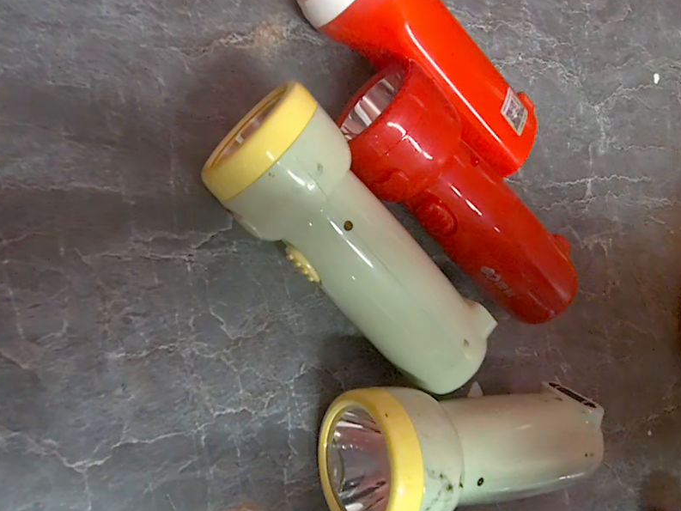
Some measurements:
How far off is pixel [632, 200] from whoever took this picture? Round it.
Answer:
Along the camera's viewing axis, pixel [632, 200] is 14 inches out.
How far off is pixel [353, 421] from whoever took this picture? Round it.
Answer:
Along the camera's viewing axis, pixel [353, 421] is 8 inches out.
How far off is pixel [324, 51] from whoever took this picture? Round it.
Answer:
Along the camera's viewing axis, pixel [324, 51] is 10 inches out.
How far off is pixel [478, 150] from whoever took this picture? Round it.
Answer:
Along the camera's viewing axis, pixel [478, 150] is 10 inches out.
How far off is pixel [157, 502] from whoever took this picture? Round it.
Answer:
Along the camera's viewing axis, pixel [157, 502] is 7 inches out.
